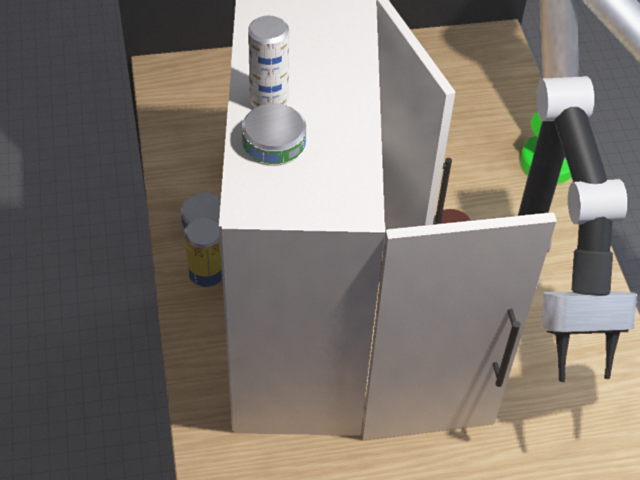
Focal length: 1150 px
From the camera's viewpoint, the farther of pixel (304, 183) and the can at (203, 252) is the can at (203, 252).
The segment joining pixel (304, 183) and the can at (203, 252) has a length of 0.50 m.
The Euclidean distance from pixel (300, 327) to pixel (208, 271) measures 0.42 m.
In camera coordinates, pixel (137, 232) has a depth of 3.20 m.
Going straight from pixel (137, 232) to pixel (469, 426) covers 1.55 m.
